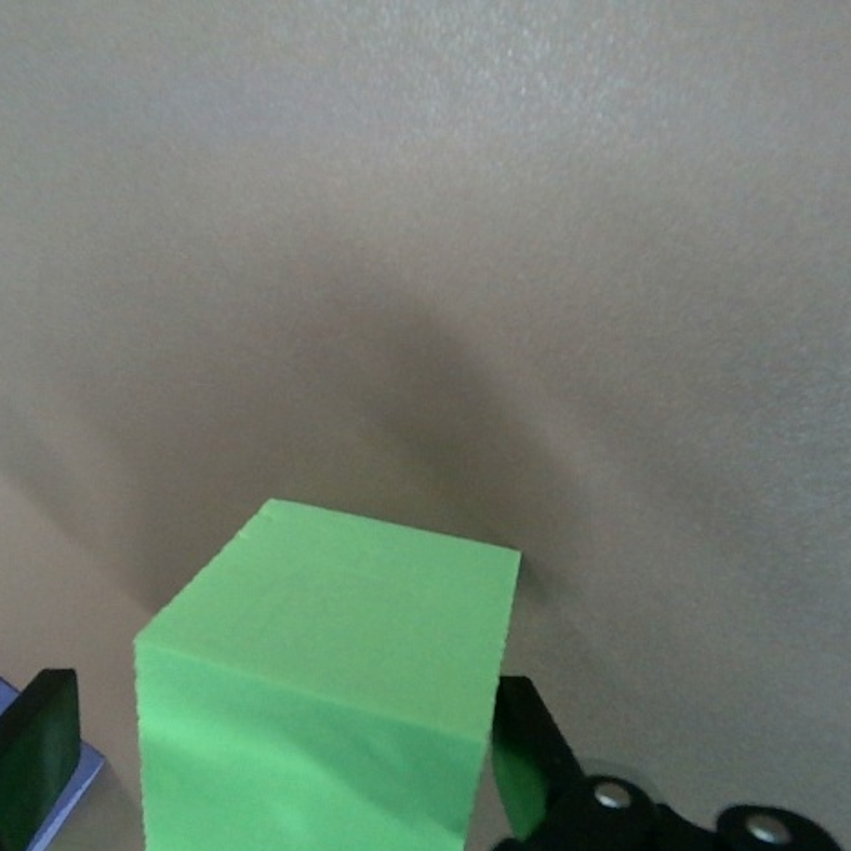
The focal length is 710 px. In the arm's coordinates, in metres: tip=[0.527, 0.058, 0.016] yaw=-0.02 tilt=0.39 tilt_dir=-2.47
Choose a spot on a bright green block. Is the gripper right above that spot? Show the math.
Bright green block: at (319, 673)
Where the gripper would land: (286, 710)
Gap right in the image ≈ 0.019 m
Gap up in the image ≈ 0.038 m
Image right, in the arm's axes = (cos(yaw), sin(yaw)) = (cos(-0.02), sin(-0.02)) = (1.000, -0.020)
Image up, in the arm's axes = (-sin(yaw), cos(yaw)) = (0.020, 1.000)
Move = gap right * image right + gap up * image up = 0.019 * (1.000, -0.020) + 0.038 * (0.020, 1.000) = (0.020, 0.038) m
New position = tip + move = (0.527, 0.058) + (0.020, 0.038) = (0.547, 0.096) m
Distance to move = sqrt(0.020^2 + 0.038^2) = 0.043 m
Lined up (within 0.02 m)? 0.043 >= 0.02, so no
